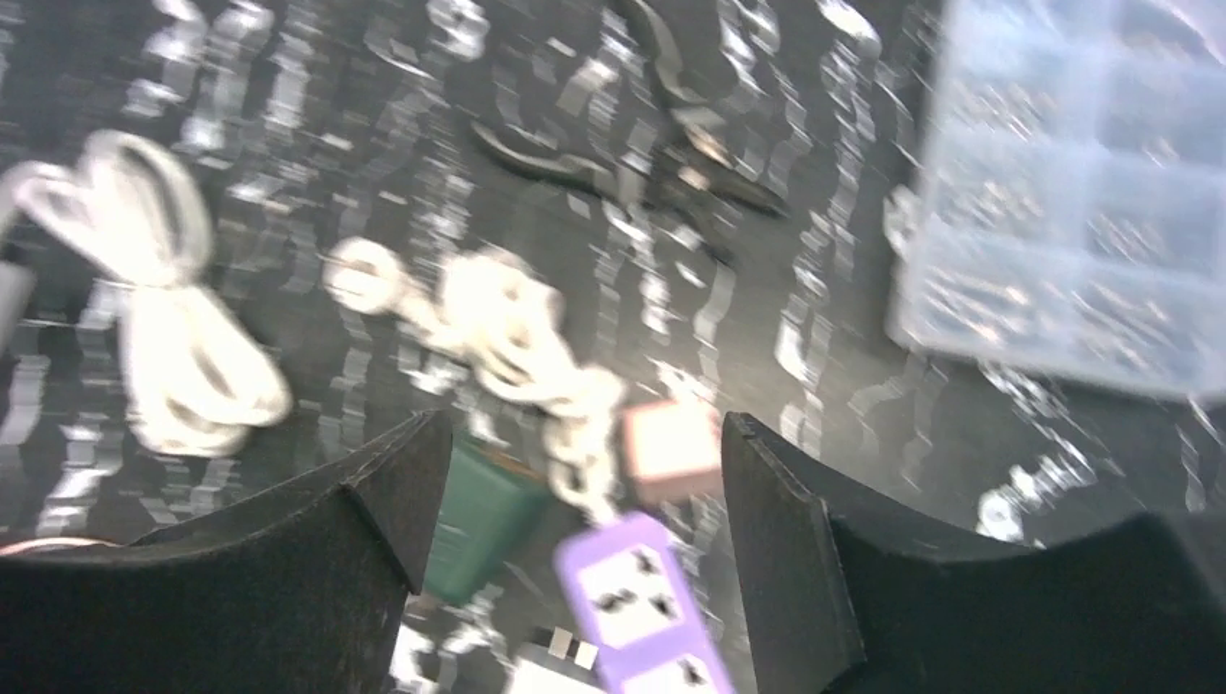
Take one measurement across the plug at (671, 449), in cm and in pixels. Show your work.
Actual span ≈ 4.5 cm
Edge pixels: (669, 400), (675, 500)
Apparent span = √((675 - 669)² + (500 - 400)²) = 100 px
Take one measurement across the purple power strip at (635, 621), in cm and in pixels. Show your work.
Actual span ≈ 4.8 cm
Edge pixels: (590, 641), (693, 598)
Apparent span = √((693 - 590)² + (641 - 598)²) = 112 px
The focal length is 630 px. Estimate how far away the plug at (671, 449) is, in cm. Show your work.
Depth = focal length × actual span / apparent span = 630 × 4.5 / 100 = 28.4 cm
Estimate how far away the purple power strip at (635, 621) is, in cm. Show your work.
Depth = focal length × actual span / apparent span = 630 × 4.8 / 112 = 27.0 cm
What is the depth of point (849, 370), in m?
0.312
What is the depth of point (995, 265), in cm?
27.7
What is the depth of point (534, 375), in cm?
28.6
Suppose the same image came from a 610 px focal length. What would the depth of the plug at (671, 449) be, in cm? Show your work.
Depth = focal length × actual span / apparent span = 610 × 4.5 / 100 = 27.4 cm
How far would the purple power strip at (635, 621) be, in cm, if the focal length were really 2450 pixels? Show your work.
Depth = focal length × actual span / apparent span = 2450 × 4.8 / 112 = 105.0 cm
